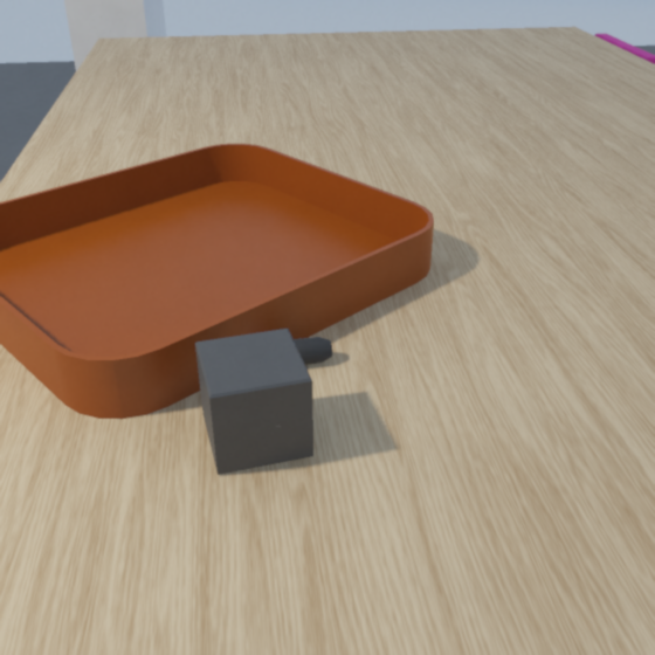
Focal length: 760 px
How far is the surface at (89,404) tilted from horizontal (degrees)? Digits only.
90

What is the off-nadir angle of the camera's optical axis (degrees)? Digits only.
58

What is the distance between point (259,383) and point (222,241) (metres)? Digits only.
0.28

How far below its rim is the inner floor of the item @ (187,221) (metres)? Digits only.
0.04

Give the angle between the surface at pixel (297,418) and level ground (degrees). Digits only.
90

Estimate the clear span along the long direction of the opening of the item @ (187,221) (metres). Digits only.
0.30

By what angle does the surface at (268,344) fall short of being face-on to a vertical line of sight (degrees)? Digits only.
0

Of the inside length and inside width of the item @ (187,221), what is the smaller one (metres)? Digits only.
0.26

